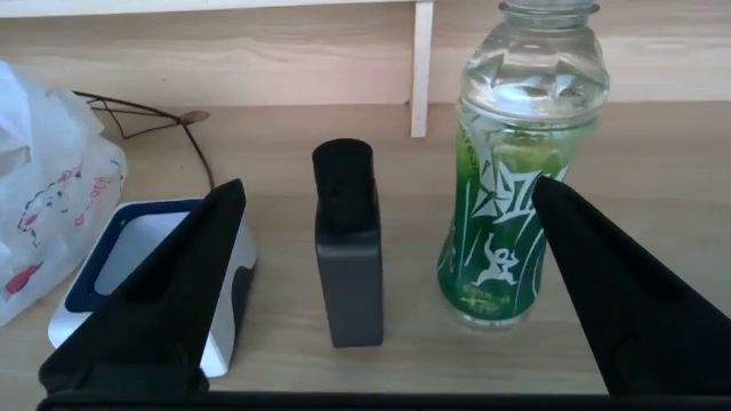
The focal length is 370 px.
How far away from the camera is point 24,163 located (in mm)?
334

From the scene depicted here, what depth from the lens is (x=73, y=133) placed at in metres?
0.366

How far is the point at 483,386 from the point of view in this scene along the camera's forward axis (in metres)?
0.236

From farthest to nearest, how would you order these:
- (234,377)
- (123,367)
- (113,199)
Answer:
(113,199)
(234,377)
(123,367)

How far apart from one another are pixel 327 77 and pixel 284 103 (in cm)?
8.2

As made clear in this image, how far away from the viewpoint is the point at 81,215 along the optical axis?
0.345 meters

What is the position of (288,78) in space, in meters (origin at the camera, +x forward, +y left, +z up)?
(0.558, 0.114, 0.189)

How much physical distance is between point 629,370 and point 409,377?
18.3cm

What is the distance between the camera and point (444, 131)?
0.494 m

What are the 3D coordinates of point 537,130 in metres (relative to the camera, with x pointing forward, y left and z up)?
(0.172, -0.079, 0.034)

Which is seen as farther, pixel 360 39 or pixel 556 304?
pixel 360 39

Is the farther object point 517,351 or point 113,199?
point 113,199

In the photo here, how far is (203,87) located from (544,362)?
0.573 meters

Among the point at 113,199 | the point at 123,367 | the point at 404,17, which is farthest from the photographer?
the point at 404,17

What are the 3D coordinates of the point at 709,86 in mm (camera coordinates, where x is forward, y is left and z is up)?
(486, -448, 155)

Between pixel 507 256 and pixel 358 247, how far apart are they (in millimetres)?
90

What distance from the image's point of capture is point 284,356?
25.8cm

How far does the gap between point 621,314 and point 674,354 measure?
14 millimetres

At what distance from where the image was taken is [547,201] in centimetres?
11.4

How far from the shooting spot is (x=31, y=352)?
26.8 centimetres

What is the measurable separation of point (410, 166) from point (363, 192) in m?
0.256

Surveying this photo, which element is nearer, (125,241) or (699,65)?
(125,241)

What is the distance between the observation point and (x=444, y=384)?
0.237 metres
